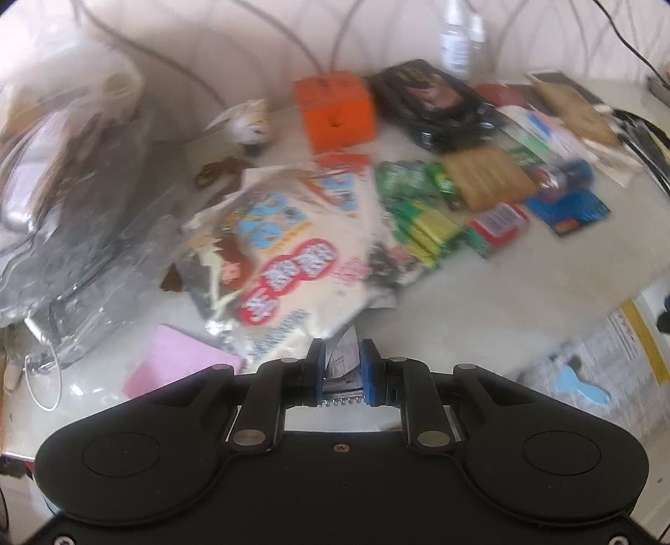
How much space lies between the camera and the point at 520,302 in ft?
0.569

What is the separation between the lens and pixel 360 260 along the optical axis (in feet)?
0.625

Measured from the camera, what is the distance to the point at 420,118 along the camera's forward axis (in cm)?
26.7

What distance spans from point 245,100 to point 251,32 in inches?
3.72

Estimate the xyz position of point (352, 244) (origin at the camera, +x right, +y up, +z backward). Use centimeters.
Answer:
(0.7, 1.7, -19.9)

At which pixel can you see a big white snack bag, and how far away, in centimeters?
(293, 260), 19.8 centimeters

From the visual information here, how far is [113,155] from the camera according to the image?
0.566 feet

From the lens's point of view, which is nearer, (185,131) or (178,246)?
(178,246)

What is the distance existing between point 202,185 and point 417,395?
28.3 cm

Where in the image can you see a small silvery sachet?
[344, 354]

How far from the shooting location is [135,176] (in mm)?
202

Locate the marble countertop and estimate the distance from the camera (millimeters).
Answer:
[482, 310], 176 millimeters

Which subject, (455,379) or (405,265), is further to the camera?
(405,265)

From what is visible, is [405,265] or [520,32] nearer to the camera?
[405,265]

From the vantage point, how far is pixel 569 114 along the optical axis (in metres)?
0.277

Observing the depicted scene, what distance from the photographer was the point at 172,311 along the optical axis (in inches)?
8.18

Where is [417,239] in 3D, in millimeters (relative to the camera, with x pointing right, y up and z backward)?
(51, 22, -207)

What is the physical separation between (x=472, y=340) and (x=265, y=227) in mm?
160

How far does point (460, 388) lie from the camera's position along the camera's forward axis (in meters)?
0.081

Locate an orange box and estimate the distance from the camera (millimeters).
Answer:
(337, 113), 266 millimeters

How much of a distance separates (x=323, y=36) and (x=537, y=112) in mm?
271
